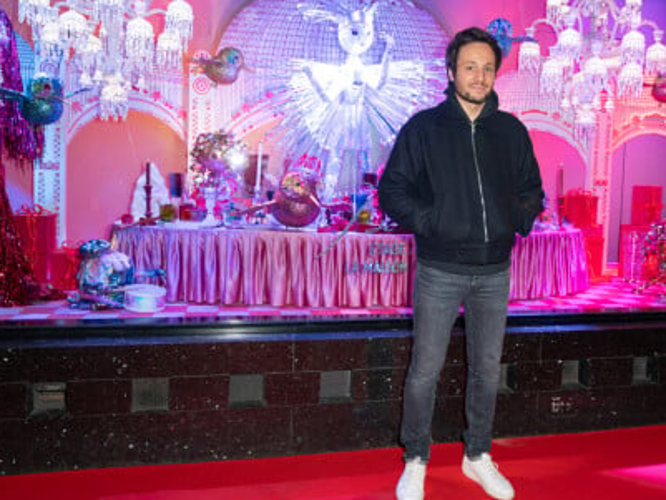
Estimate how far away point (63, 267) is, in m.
4.05
